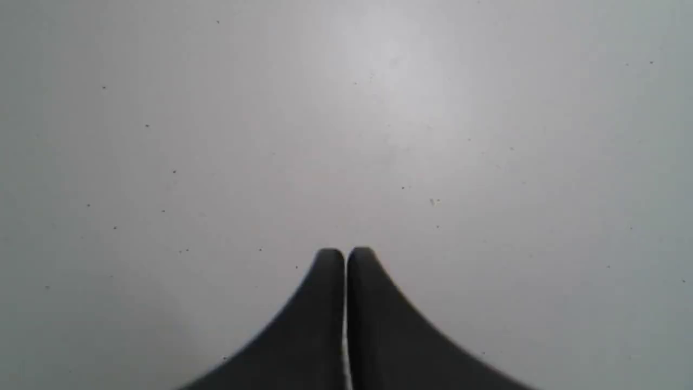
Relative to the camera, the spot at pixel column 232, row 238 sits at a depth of 0.213 m.
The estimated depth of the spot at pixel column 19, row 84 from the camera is 0.203 m.
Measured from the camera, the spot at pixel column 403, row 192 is 0.225 m away.
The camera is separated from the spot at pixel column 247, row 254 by 0.214 m.
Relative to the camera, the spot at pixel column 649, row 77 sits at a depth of 0.244 m.
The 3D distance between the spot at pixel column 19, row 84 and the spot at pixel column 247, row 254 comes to 0.117 m.
